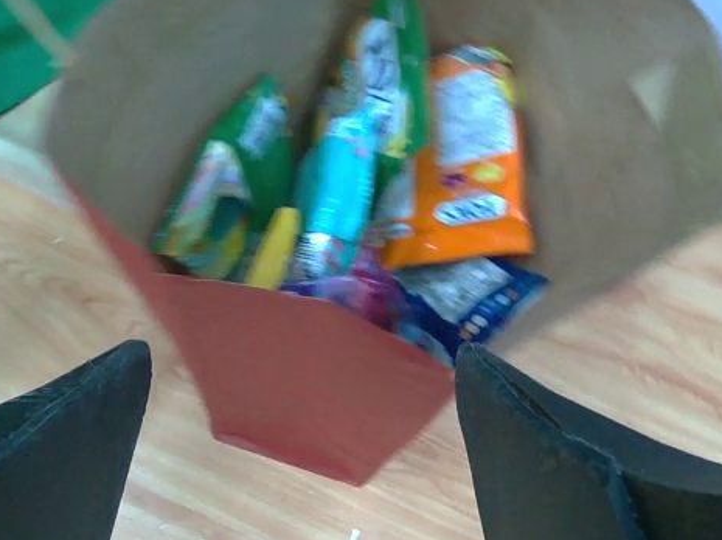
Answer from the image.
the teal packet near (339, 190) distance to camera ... 34 cm
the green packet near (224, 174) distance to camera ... 34 cm
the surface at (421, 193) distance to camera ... 41 cm
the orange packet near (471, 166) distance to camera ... 39 cm
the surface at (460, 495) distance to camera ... 44 cm
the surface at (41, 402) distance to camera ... 10 cm
